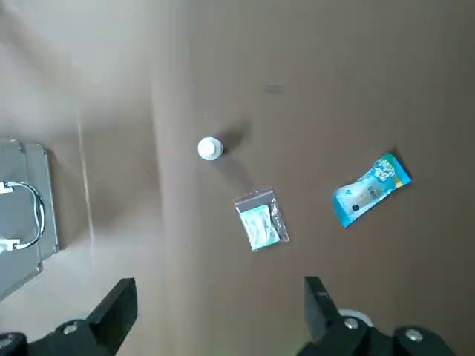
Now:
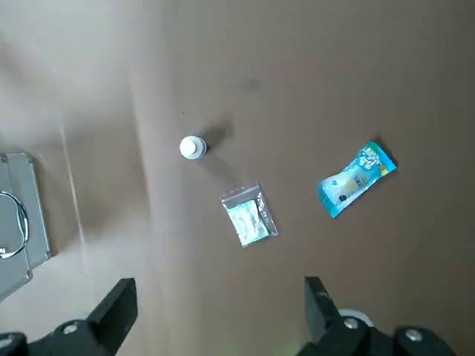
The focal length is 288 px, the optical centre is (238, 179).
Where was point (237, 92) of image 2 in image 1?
[256, 96]
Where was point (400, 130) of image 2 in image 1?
[417, 143]
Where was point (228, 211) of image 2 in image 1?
[241, 214]
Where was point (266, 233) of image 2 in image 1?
[277, 239]
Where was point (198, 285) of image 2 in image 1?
[205, 287]
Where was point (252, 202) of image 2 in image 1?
[265, 206]
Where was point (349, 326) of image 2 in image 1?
on the gripper
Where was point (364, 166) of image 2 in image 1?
[379, 177]
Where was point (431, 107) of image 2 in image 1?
[449, 122]
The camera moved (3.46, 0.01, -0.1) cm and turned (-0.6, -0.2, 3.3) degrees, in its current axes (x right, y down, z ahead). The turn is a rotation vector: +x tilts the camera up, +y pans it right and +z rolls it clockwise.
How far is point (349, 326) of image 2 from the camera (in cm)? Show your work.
Same point in image 1: it moves with the camera, so can't triangulate
Depth ≈ 9.4 cm
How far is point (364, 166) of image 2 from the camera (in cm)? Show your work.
Same point in image 1: (379, 177)
Lens distortion: small
Without the rotation = (379, 177) rotated by (0.6, 0.2, -3.3) degrees = (380, 166)
Parallax in x = 380 − 364 = 16 px
Pixels from centre = 380 − 238 = 142 px
Depth = (focal length × move right − pixels from centre × move ahead) ÷ parallax = (288 × 3.46 − 142 × (-0.1)) ÷ 16 = (996.48 − (-14.2)) ÷ 16 = 1010.68 ÷ 16 = 63.2 cm
